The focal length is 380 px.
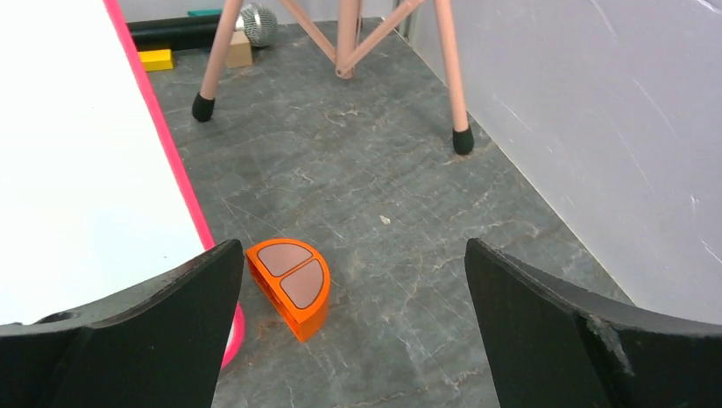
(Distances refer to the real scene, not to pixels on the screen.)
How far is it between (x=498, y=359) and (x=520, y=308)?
25 millimetres

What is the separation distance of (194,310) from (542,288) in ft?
0.297

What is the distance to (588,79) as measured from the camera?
0.311m

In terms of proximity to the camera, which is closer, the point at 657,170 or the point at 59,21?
the point at 59,21

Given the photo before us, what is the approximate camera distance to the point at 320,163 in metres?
0.352

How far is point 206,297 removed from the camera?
11.0 centimetres

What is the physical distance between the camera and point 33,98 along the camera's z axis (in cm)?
16.4

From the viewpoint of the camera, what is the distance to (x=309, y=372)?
230 millimetres

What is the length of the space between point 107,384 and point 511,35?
1.373 ft

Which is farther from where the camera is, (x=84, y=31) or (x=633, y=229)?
(x=633, y=229)

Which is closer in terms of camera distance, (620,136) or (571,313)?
(571,313)

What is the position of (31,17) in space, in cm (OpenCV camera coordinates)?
(-14.4, -8.2, 16.3)

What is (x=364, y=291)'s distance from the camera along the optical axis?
268mm

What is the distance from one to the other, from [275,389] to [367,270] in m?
0.100

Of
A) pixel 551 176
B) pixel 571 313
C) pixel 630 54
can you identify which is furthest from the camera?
pixel 551 176

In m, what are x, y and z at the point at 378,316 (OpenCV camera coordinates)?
(0.012, 0.076, 0.257)

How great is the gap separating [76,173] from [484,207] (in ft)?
0.946

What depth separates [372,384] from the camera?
22.8 centimetres

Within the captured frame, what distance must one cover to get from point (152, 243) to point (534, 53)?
0.355m

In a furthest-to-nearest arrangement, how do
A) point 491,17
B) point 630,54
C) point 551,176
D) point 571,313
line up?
point 491,17
point 551,176
point 630,54
point 571,313

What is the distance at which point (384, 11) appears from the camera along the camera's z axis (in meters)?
0.572

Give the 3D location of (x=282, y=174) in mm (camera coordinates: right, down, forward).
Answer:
(-70, -26, 338)

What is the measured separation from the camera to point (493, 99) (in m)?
0.421
